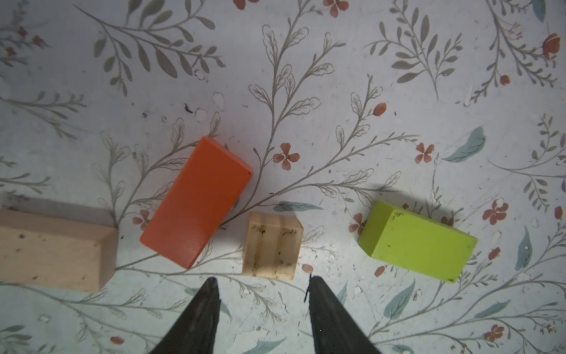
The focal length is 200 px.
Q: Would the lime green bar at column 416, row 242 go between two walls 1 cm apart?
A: No
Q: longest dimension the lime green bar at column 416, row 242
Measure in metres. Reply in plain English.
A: A ruler laid along the lime green bar at column 416, row 242 would read about 0.062 m.
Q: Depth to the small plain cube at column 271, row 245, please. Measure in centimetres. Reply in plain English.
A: The camera sees the small plain cube at column 271, row 245 at a depth of 10.7 cm.
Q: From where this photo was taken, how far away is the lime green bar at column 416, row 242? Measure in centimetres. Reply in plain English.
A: From where the picture was taken, the lime green bar at column 416, row 242 is about 11.3 cm away.
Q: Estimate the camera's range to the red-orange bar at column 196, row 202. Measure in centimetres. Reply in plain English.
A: Looking through the camera, the red-orange bar at column 196, row 202 is about 9.9 cm away.
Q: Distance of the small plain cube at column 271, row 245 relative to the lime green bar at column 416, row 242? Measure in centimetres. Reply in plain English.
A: Taking depth into account, the lime green bar at column 416, row 242 and the small plain cube at column 271, row 245 are 8.2 cm apart.
